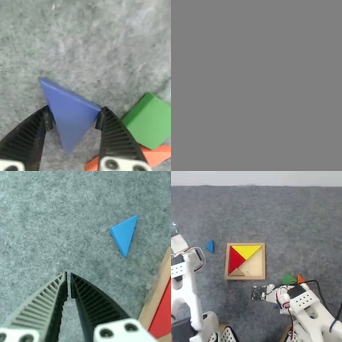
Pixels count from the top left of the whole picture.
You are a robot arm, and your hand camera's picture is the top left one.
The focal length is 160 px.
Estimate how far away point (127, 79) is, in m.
0.108
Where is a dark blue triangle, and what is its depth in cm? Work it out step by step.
Pixel: (69, 110)
Endpoints: (51, 116), (91, 102)
Apparent size = sqrt((91 - 51)^2 + (116 - 102)^2) = 42 px
Actual size: about 2.9 cm
Depth = focal length * actual size / apparent size = 160 * 2.9 / 42 = 11.0 cm
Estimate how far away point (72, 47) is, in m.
0.098
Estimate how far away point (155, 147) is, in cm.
12.2
